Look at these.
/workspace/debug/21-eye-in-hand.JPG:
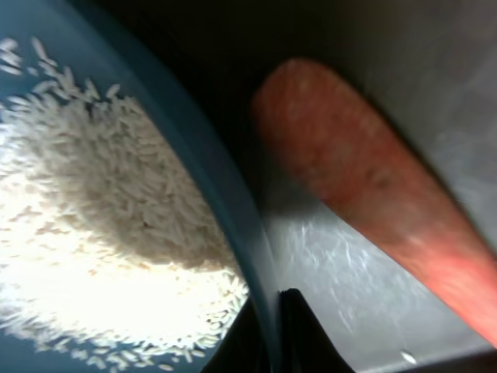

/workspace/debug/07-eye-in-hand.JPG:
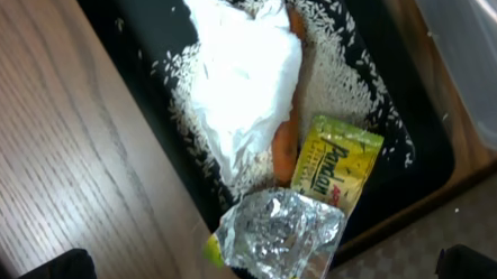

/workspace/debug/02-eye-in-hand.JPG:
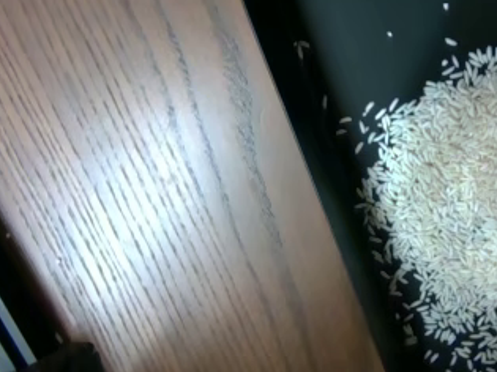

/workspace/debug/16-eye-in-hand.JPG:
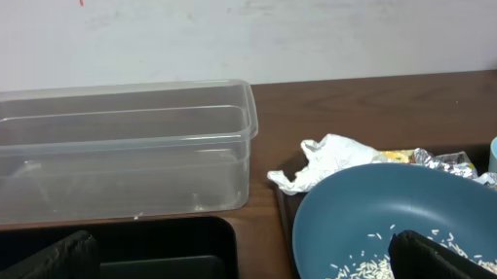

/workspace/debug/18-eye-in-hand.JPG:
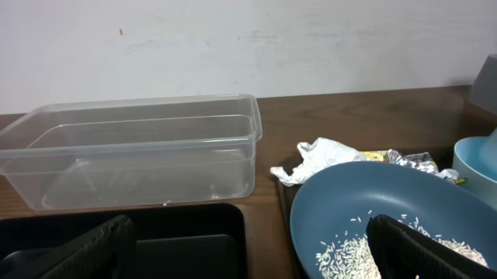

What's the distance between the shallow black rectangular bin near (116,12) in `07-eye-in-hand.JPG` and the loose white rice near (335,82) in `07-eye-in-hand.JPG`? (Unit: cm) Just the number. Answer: 17.6
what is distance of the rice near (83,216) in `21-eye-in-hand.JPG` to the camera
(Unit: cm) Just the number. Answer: 12.8
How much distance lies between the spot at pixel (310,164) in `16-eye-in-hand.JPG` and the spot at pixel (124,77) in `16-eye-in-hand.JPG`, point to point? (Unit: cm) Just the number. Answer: 41.1
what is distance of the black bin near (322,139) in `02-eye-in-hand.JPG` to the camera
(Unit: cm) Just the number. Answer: 24.5
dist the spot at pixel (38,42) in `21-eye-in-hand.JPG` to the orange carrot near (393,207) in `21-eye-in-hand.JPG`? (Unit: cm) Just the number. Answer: 11.9
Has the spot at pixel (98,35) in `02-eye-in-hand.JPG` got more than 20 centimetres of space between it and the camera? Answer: yes
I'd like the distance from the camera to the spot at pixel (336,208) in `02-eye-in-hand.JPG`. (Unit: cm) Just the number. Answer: 24.7
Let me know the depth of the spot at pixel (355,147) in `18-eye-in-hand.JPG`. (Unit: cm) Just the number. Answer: 42.9
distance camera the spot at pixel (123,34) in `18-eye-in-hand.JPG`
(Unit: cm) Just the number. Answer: 53.0
